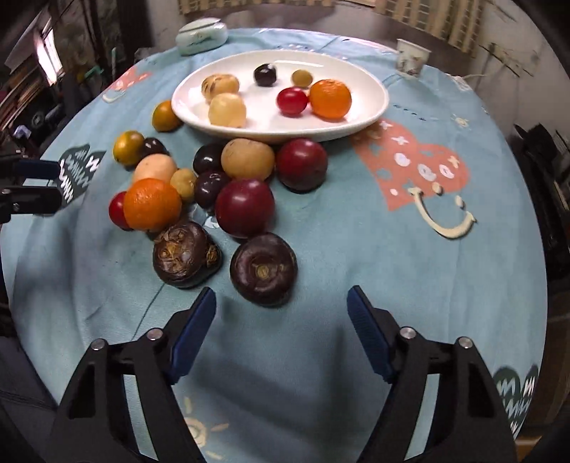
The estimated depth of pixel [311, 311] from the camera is 13.0 cm.
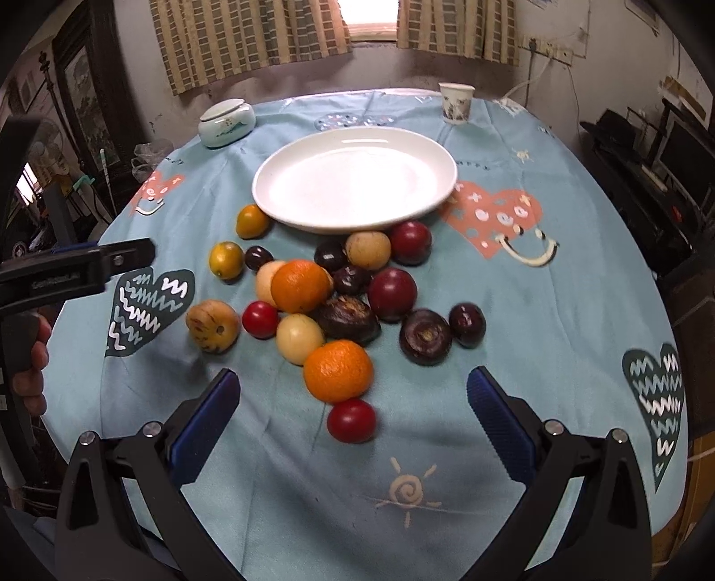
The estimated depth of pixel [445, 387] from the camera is 18.8 cm.
